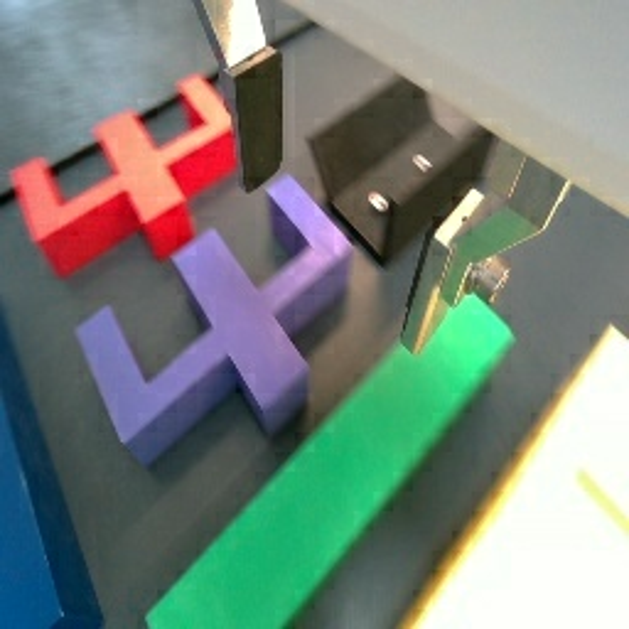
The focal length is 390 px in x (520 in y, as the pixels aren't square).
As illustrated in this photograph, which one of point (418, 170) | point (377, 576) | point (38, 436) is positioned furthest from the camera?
point (418, 170)

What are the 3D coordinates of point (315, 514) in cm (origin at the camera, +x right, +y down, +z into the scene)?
(0.4, 6.5, 16.9)

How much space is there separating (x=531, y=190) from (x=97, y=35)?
0.365 metres

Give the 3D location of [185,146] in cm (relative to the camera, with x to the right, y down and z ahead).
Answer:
(-9.2, -9.7, 29.0)

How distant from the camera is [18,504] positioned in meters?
0.172

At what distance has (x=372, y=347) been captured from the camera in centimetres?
24.7

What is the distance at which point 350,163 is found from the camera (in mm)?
297

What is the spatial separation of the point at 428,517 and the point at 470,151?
0.614 feet

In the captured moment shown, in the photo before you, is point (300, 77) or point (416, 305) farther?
point (300, 77)

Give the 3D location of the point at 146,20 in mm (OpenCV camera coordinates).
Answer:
(-144, -199, 340)

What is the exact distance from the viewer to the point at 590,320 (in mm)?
252

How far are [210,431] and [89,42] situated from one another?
27.6 cm

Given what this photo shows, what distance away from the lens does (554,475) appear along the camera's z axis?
158mm

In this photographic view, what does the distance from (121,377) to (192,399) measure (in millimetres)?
39

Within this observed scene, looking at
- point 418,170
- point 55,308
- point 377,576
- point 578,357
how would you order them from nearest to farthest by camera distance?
1. point 377,576
2. point 578,357
3. point 55,308
4. point 418,170

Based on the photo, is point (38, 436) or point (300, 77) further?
point (300, 77)

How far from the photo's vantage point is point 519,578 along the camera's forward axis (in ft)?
0.465

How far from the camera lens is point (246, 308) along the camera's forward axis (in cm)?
22.4

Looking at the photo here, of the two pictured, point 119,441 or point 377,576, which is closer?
point 377,576

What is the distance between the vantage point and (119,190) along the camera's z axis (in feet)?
0.887

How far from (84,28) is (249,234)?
199mm

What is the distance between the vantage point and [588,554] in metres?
0.145

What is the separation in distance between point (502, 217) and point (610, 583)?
0.120m
